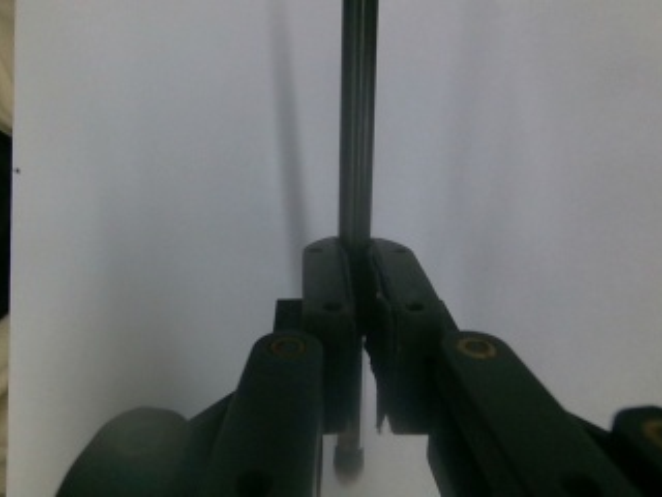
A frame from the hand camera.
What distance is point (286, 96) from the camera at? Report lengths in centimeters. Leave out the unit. 17.5
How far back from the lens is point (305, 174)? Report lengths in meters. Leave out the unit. 0.172
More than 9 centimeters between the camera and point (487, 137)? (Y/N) Y
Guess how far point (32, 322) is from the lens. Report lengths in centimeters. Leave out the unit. 16.5
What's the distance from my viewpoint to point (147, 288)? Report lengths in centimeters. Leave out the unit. 16.8
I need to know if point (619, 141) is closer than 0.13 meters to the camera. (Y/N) N
